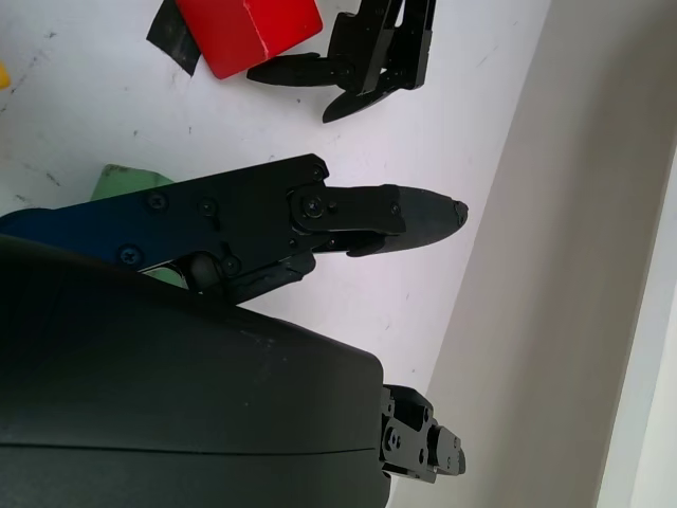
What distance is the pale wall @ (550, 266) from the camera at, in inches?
approx. 26.8 in
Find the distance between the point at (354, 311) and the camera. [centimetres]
approx. 41.7 cm
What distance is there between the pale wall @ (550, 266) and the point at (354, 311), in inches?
approx. 16.6 in
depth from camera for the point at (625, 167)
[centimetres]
approx. 70.5 cm
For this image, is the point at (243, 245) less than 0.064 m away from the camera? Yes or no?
no
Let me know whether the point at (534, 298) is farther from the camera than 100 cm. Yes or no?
no
